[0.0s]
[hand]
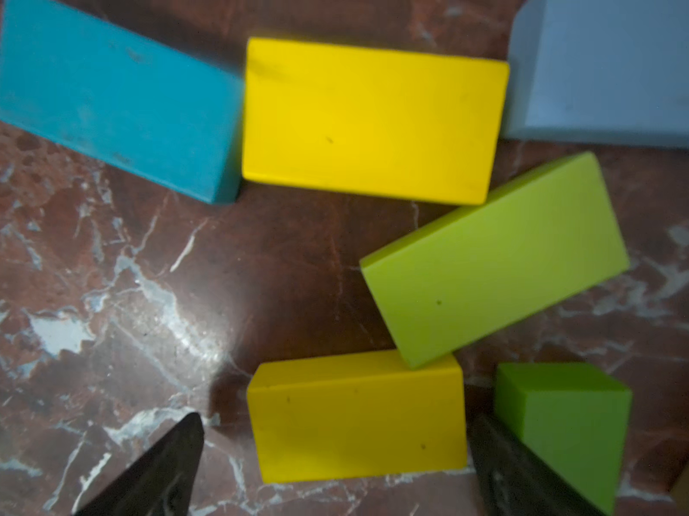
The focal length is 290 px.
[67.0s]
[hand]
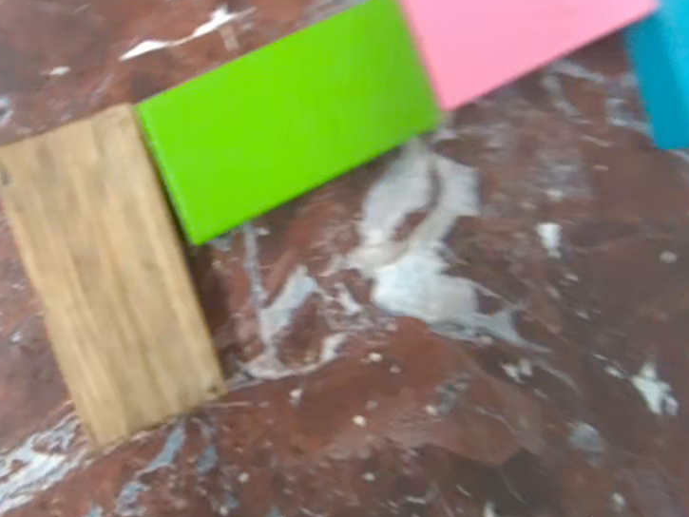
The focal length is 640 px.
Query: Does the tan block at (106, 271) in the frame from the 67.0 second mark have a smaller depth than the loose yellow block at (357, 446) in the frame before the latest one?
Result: no
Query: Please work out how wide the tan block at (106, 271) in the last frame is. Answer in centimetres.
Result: 3.0
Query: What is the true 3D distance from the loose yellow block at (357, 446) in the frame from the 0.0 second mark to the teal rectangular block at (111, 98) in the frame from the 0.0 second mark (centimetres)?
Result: 10.8
